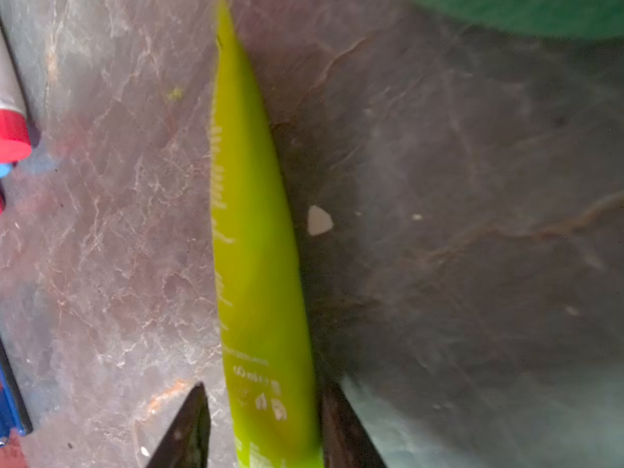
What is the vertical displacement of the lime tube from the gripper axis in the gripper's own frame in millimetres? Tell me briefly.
Offset is 11 mm up.
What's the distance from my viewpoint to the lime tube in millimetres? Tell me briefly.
Roughly 91 mm.
